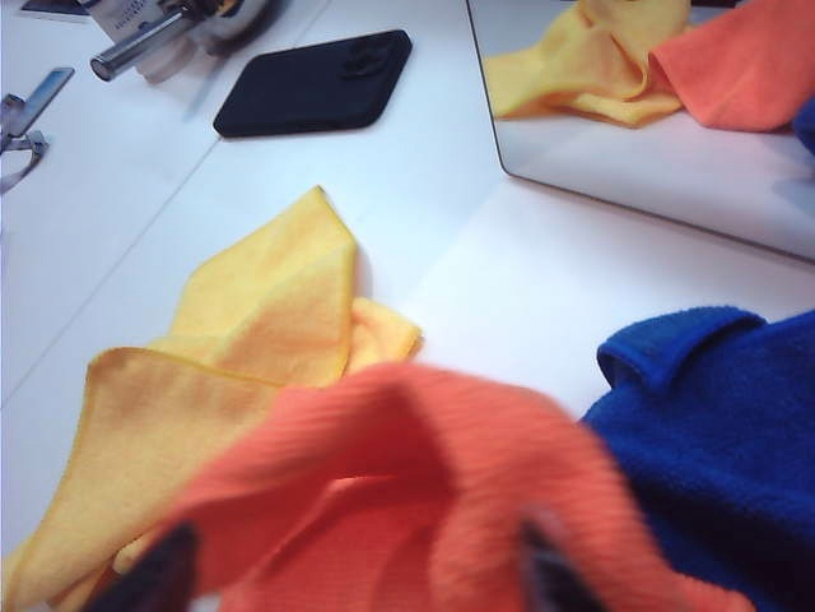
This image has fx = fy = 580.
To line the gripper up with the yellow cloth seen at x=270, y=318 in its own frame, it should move 6 cm to the left and 7 cm down.
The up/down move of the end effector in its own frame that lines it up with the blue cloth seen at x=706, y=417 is 3 cm down.
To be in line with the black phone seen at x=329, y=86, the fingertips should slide 6 cm to the left.
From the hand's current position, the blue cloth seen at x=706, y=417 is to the right.
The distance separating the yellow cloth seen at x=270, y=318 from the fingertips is 19 cm.
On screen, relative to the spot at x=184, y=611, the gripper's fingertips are higher.
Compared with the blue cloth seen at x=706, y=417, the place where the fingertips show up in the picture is lower.
